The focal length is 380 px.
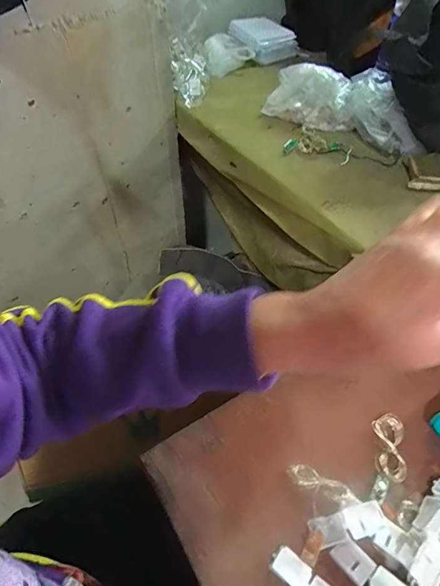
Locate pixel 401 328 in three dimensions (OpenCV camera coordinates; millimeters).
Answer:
(91, 18, 198)

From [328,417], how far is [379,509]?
0.079 meters

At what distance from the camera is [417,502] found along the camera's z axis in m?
0.316

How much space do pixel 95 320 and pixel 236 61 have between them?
0.758 meters

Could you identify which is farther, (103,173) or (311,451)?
(103,173)

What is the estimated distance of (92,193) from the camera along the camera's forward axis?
680mm

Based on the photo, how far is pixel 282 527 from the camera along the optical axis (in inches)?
11.87

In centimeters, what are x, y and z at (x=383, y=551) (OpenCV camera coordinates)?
(12.0, 18.9, 29.3)

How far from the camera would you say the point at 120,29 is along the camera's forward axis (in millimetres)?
573

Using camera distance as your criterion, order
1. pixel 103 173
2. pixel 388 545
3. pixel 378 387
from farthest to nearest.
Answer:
pixel 103 173 > pixel 378 387 > pixel 388 545

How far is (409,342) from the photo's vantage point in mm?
201

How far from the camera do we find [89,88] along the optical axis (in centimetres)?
57.2

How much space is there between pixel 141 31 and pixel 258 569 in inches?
27.85

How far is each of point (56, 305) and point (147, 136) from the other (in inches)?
20.15

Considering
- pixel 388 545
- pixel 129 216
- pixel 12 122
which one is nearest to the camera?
pixel 388 545

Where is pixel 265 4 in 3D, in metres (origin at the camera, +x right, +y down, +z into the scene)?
(0.113, -0.721, 0.928)

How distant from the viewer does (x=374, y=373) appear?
1.256ft

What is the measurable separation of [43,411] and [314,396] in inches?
9.42

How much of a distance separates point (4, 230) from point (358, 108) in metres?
0.602

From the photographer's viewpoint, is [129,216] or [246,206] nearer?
[246,206]

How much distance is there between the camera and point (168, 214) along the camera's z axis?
2.680 feet

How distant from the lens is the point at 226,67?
789 mm
